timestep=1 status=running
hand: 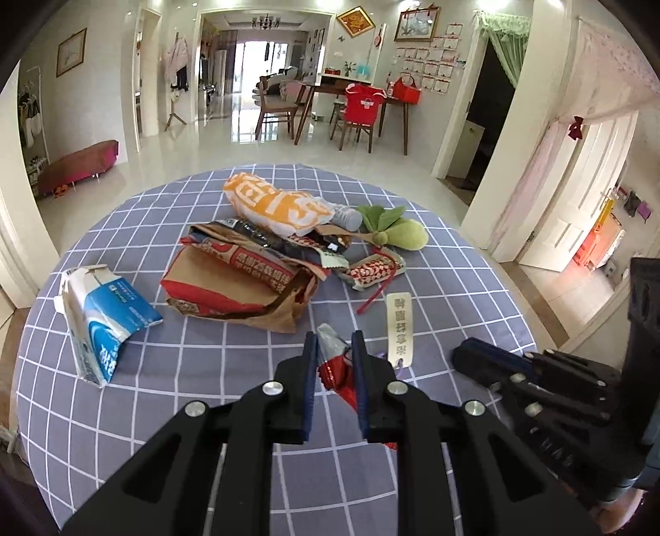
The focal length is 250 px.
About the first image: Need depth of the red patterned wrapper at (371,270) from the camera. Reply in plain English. 0.218 metres, roughly.
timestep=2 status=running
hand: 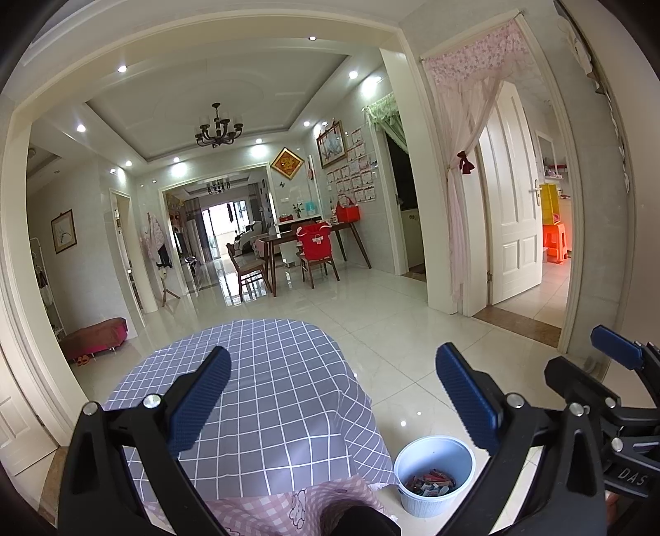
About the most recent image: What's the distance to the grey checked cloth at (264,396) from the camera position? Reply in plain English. Somewhere near 0.368 metres.
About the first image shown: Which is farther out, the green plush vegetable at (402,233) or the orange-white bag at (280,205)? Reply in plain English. That would be the green plush vegetable.
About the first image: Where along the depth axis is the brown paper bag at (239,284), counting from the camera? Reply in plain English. It's 0.160 metres away.
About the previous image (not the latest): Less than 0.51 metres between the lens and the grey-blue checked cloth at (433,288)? yes
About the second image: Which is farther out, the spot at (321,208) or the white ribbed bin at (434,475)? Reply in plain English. The farther one is the spot at (321,208).
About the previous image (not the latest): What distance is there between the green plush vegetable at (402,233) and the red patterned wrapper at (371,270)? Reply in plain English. Close to 0.069 metres.
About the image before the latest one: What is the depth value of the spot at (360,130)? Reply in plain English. 3.062 metres, roughly.
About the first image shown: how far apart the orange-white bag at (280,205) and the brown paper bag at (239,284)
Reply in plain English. Somewhere around 0.073 metres.
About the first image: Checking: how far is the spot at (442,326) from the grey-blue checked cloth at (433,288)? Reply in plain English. About 0.044 metres apart.
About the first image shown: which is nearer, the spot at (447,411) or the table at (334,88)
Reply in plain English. Should be the spot at (447,411).
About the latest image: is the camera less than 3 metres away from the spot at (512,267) yes
